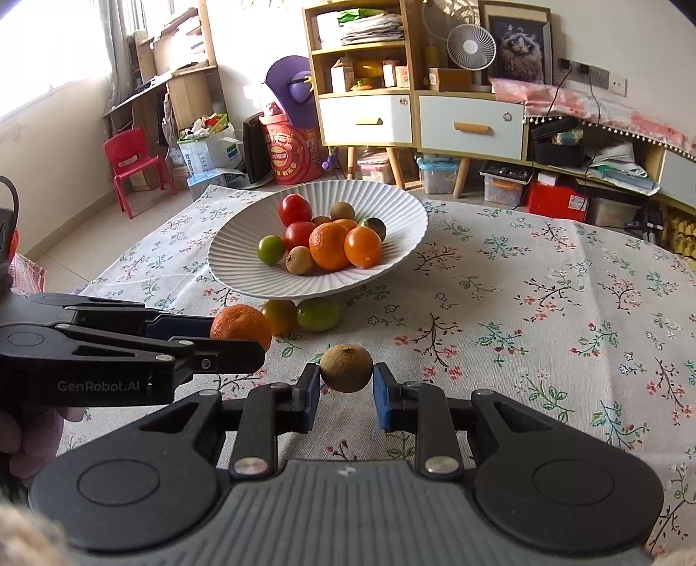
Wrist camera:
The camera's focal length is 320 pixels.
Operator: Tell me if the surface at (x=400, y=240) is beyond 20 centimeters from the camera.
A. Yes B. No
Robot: A
